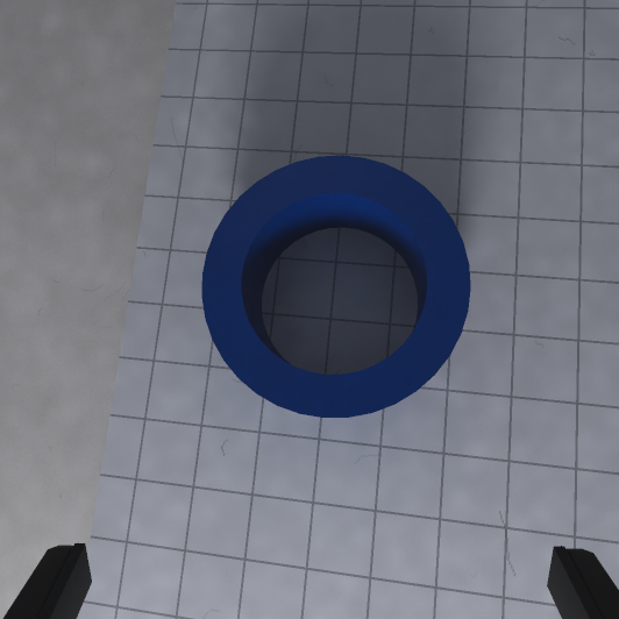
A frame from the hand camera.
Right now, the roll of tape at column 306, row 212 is 183 mm from the gripper tips.
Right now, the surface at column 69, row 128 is 293 mm from the gripper tips.
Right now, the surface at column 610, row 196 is 249 mm from the gripper tips.
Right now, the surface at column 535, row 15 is 302 mm from the gripper tips.
